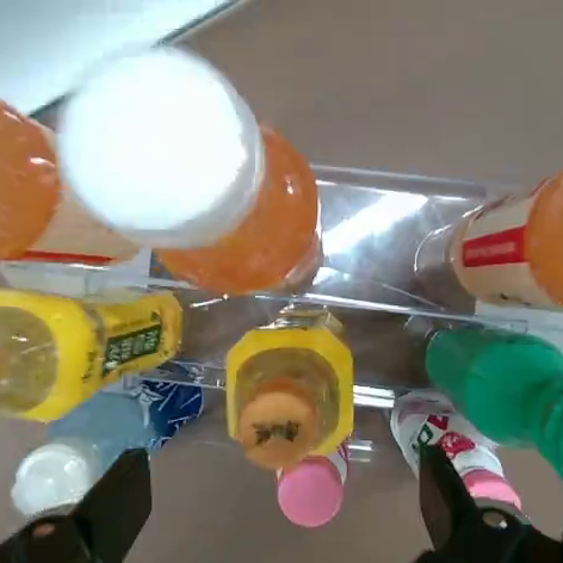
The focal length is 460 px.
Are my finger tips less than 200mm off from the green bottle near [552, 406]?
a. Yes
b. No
a. Yes

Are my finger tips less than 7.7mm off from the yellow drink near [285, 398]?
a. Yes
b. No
b. No

